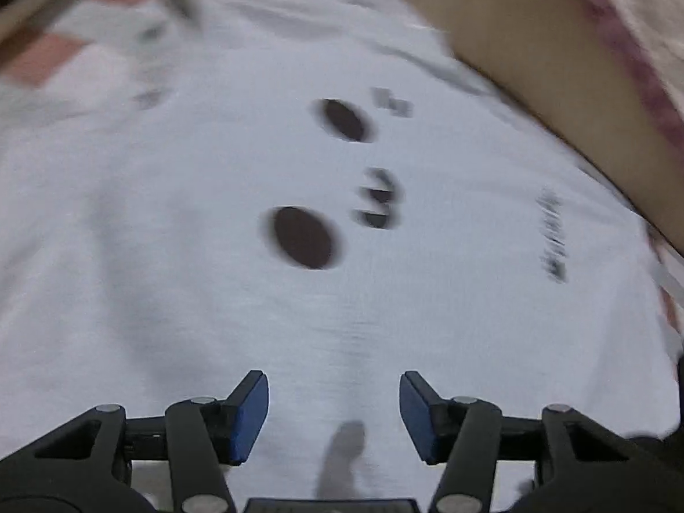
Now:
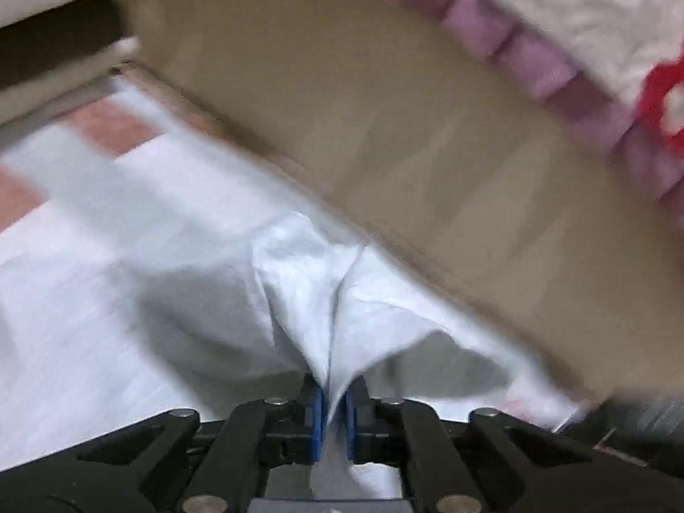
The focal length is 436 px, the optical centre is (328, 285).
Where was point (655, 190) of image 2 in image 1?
out of view
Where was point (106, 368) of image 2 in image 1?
[239, 36]
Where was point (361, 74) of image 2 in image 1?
out of view
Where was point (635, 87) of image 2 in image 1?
out of view
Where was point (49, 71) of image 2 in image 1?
out of view
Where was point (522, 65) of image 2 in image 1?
out of view
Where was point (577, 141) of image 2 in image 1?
out of view
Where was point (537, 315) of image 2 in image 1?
[487, 47]
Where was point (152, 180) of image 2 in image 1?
out of view
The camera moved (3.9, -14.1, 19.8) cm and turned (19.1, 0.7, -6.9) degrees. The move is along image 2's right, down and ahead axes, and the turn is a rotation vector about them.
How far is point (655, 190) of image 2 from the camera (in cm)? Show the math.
Match in image 1: out of view, so can't triangulate
Depth ≈ 25.5 cm
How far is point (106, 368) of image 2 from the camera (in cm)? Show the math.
Match in image 1: (239, 36)
Lens distortion: too large to triangulate
Depth ≈ 17.8 cm
